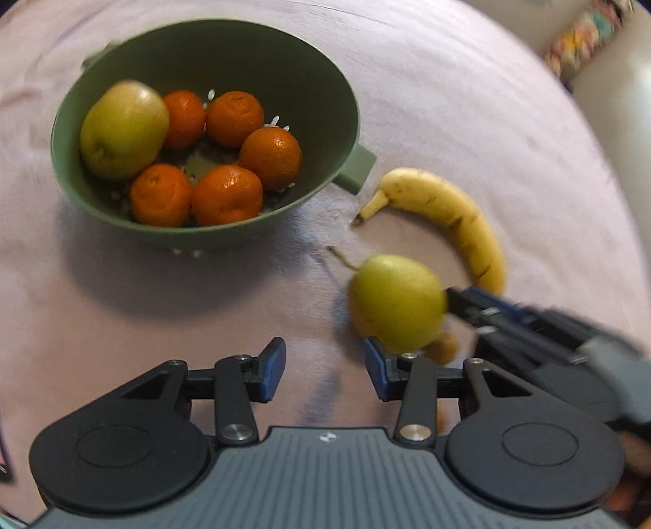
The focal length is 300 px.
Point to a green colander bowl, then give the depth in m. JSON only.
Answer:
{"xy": [350, 121], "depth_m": 0.185}

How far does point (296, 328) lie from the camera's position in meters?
0.199

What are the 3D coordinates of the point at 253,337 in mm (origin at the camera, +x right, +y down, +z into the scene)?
(-47, 42, 189)

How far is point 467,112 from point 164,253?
1.400 feet

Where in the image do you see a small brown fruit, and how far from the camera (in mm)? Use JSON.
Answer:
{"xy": [444, 348], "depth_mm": 207}

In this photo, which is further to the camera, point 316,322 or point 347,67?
point 347,67

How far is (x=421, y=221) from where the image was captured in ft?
0.863

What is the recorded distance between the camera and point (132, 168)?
0.155 m

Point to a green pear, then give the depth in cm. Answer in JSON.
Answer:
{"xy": [394, 300], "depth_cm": 16.7}

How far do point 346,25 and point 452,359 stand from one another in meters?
0.505

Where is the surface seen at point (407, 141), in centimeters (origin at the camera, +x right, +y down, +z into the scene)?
(8.6, -13.9, 29.6)

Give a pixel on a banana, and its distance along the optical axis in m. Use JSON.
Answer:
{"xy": [459, 215], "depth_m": 0.247}

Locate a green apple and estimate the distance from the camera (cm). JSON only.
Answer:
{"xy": [121, 130], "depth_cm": 13.4}

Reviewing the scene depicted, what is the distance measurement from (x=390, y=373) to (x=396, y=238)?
164mm

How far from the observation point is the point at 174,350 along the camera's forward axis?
0.556ft

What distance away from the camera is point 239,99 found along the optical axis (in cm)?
19.9

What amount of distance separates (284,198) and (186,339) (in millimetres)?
121

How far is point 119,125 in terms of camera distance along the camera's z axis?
0.133 m

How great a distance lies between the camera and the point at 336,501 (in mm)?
43

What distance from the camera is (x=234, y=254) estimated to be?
0.203 meters

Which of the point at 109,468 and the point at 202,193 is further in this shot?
the point at 202,193

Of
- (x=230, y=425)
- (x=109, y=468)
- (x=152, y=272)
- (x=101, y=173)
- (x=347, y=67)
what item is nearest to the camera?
(x=109, y=468)
